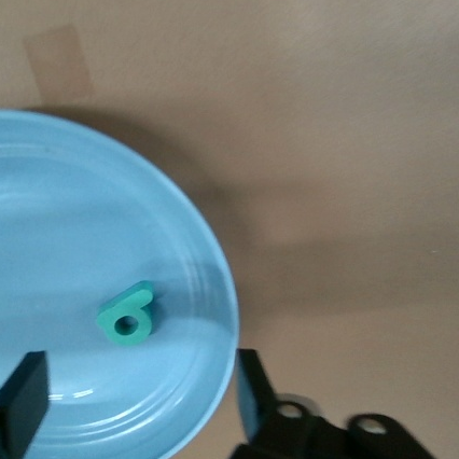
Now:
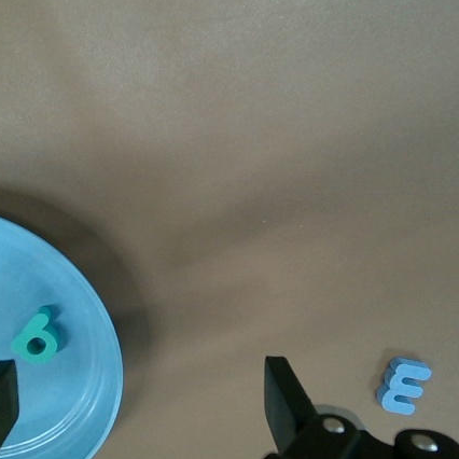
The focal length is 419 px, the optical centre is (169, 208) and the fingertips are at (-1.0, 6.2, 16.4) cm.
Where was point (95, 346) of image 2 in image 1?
[194, 342]
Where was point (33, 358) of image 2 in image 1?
[119, 338]
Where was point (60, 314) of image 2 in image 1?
[164, 295]
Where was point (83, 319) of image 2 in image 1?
[188, 307]
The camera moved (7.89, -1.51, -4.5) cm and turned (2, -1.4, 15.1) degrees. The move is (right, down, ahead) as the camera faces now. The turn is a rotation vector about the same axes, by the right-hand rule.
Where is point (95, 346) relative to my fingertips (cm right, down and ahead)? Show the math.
Same point in image 1: (194, 342)
Lens distortion: small
Corrected for the turn = (194, 342) rotated by (-2, 1.4, -15.1) degrees = (241, 346)
Disparity in x = 241 - 95 = 146 px
Pixels from centre = 241 - 169 = 72 px
Depth = (focal length * move right - pixels from centre * move ahead) / disparity = (419 * 7.89 - 72 * (-4.5)) / 146 = (3305.91 - (-324)) / 146 = 3629.91 / 146 = 24.9 cm
Right of the camera = (x - centre x) * depth / focal length = (95 - 169) * 24.9 / 419 = -4.4 cm
Down from the camera = (y - centre y) * depth / focal length = (346 - 208) * 24.9 / 419 = 8.2 cm
Offset = (right, down, depth) - fingertips = (-4.4, 8.2, 24.9) - (-1.0, 6.2, 16.4) = (-3.4, 2.0, 8.5) cm
Between the fingers? no
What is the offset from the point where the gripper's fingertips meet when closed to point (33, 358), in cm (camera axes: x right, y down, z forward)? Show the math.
Same point in image 1: (119, 338)
Lens distortion: small
Corrected for the turn = (119, 338) rotated by (-2, 1.4, -15.1) degrees = (167, 361)
Disparity in x = 167 - 33 = 134 px
Pixels from centre = 167 - 169 = -2 px
Depth = (focal length * move right - pixels from centre * move ahead) / disparity = (419 * 7.89 - (-2) * (-4.5)) / 134 = (3305.91 - 9) / 134 = 3296.91 / 134 = 24.6 cm
Right of the camera = (x - centre x) * depth / focal length = (33 - 169) * 24.6 / 419 = -8.0 cm
Down from the camera = (y - centre y) * depth / focal length = (358 - 208) * 24.6 / 419 = 8.8 cm
Offset = (right, down, depth) - fingertips = (-8.0, 8.8, 24.6) - (-1.0, 6.2, 16.4) = (-7.0, 2.6, 8.2) cm
Between the fingers? no
